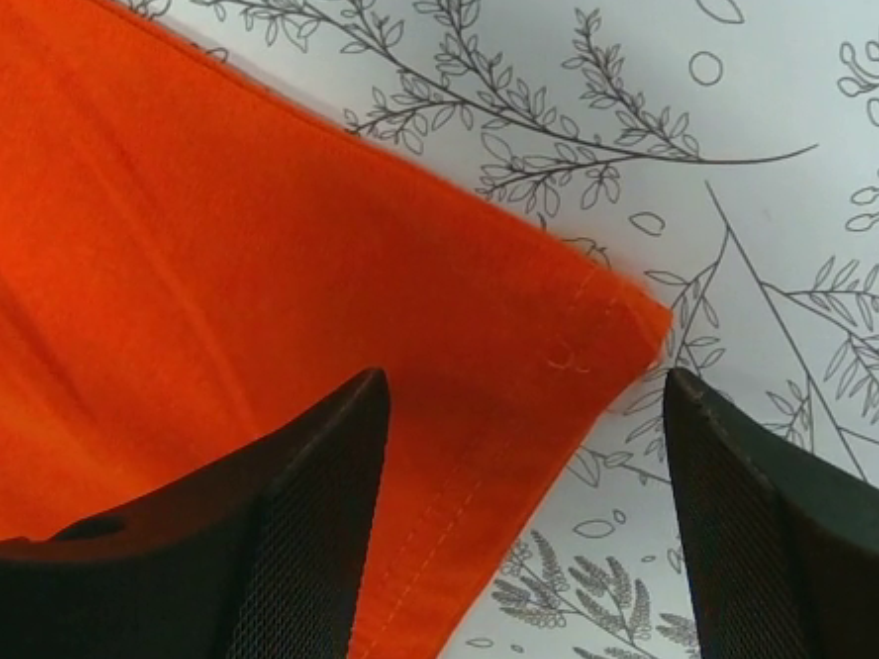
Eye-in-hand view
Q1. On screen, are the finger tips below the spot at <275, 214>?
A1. Yes

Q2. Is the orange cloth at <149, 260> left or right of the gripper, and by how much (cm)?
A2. Left: 7.0 centimetres

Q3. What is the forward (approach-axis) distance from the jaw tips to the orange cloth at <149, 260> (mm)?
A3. About 15 millimetres

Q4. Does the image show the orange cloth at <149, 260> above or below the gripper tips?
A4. Above

